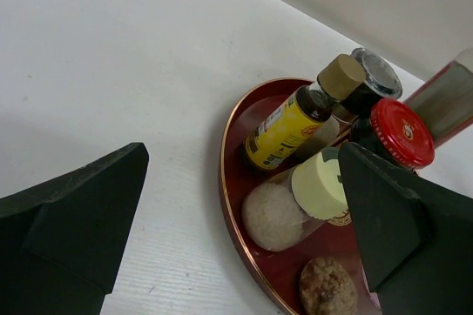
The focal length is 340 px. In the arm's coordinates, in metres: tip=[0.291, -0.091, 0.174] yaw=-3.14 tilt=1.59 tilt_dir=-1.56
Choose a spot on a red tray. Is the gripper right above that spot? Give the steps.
Red tray: at (277, 271)
Going straight down, the gripper lands at: (137, 256)
Error right in the picture: about 0.123 m
Error up in the picture: about 0.006 m (as if seen from straight overhead; perspective puts the point's pixel below the landing spot)
Picture right, in the arm's axes = (cos(yaw), sin(yaw)) = (cos(-3.14), sin(-3.14)) = (-1.000, -0.002)
Picture up, in the arm's axes = (-sin(yaw), cos(yaw)) = (0.002, -1.000)
Move = error right * picture right + error up * picture up = 0.123 * (-1.000, -0.002) + 0.006 * (0.002, -1.000) = (-0.123, -0.006) m
Goal = tip + move = (0.291, -0.091) + (-0.123, -0.006) = (0.168, -0.097) m
Distance to move = sqrt((-0.123)^2 + (-0.006)^2) = 0.123 m
Lined up (within 0.02 m)? 0.123 >= 0.02, so no
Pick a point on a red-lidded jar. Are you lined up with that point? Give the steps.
Red-lidded jar: at (393, 133)
Going straight down, the gripper lands at: (137, 256)
Error right in the picture: about 0.145 m
Error up in the picture: about 0.078 m
Picture right, in the arm's axes = (cos(yaw), sin(yaw)) = (cos(-3.14), sin(-3.14)) = (-1.000, -0.002)
Picture up, in the arm's axes = (-sin(yaw), cos(yaw)) = (0.002, -1.000)
Move = error right * picture right + error up * picture up = 0.145 * (-1.000, -0.002) + 0.078 * (0.002, -1.000) = (-0.145, -0.078) m
Goal = tip + move = (0.291, -0.091) + (-0.145, -0.078) = (0.146, -0.169) m
Distance to move = sqrt((-0.145)^2 + (-0.078)^2) = 0.165 m
Lined up (within 0.02 m)? 0.165 >= 0.02, so no
